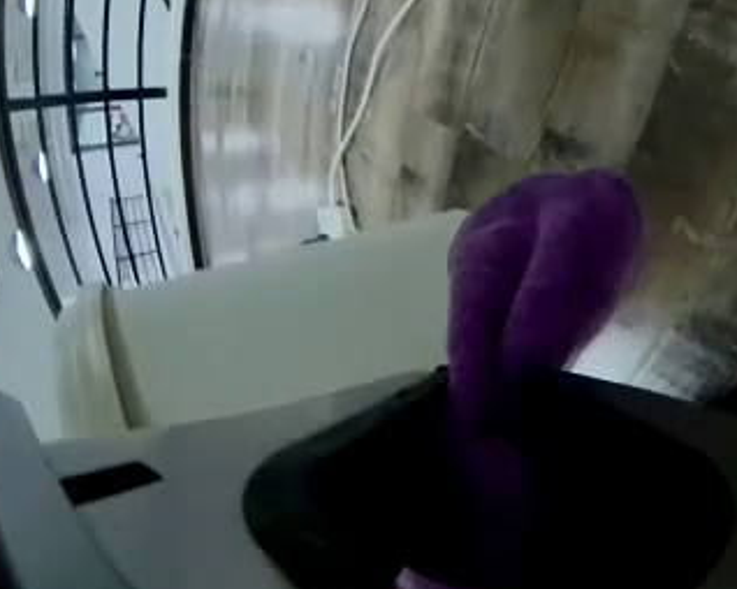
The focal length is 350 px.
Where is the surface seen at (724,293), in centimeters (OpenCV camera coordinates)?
(28.9, 1.9, 20.1)

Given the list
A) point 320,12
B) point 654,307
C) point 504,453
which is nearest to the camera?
point 504,453

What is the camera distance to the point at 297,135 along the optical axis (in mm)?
724

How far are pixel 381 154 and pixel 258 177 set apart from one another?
59.7 cm

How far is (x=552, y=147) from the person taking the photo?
28.5 centimetres

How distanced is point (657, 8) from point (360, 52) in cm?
43.4

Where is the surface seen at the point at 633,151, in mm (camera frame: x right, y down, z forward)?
(221, -114, 223)

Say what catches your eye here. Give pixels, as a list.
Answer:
- purple cloth (541, 277)

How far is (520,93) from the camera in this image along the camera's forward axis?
29.0 centimetres

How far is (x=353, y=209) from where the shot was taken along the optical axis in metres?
0.62

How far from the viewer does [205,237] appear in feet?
6.71

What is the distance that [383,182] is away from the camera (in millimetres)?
527

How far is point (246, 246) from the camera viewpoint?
129.6 cm

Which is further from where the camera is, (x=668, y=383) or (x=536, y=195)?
(x=668, y=383)

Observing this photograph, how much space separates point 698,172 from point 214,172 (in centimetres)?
162.1

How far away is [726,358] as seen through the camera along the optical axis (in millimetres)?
217

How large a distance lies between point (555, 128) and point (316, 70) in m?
0.50

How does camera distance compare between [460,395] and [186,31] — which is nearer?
[460,395]
